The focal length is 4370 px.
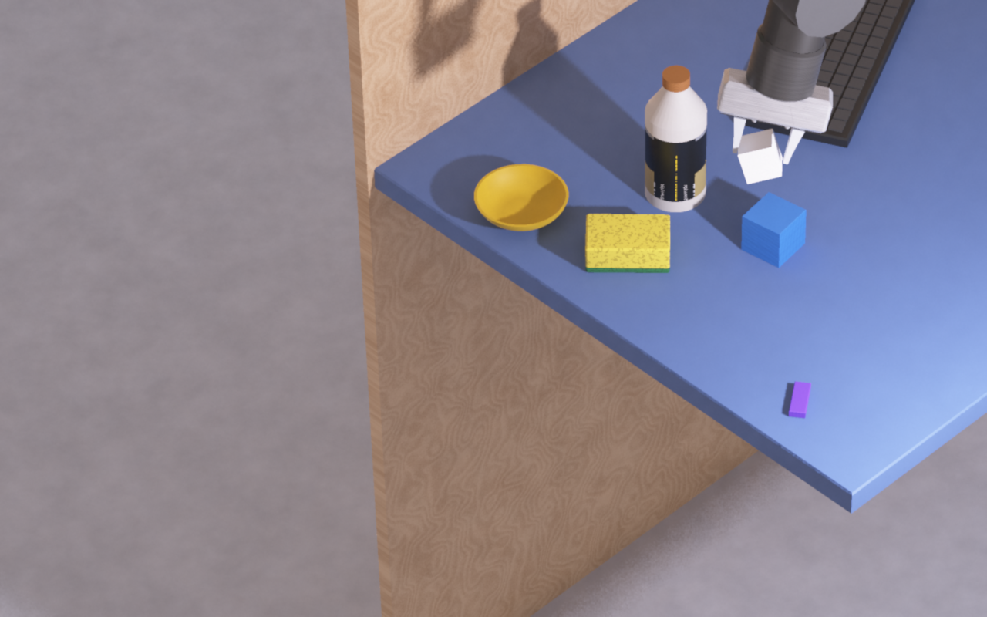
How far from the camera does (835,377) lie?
4584 mm

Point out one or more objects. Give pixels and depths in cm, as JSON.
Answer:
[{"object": "cube", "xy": [773, 230], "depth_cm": 468.1}, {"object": "sponge", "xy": [628, 243], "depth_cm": 469.3}]

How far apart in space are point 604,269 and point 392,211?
1.037 feet

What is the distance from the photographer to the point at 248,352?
5.934 metres

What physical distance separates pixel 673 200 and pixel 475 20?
0.305m

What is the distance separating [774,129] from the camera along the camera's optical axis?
4.868 meters

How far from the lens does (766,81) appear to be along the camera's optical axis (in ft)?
14.381

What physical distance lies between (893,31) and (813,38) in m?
0.636

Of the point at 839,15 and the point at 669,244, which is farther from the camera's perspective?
the point at 669,244

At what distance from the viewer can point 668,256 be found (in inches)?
184.71

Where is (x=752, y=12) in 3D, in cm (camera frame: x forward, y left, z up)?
(502.9, -29.8, 34.0)

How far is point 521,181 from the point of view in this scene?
4.806 meters

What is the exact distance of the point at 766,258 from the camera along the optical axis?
4.714m

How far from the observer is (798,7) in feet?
14.107

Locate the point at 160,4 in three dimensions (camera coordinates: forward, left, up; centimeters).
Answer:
(648.8, 49.5, 45.2)

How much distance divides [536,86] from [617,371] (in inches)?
23.29

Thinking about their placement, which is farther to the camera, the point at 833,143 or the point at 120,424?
the point at 120,424

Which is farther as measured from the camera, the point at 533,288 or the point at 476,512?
the point at 476,512
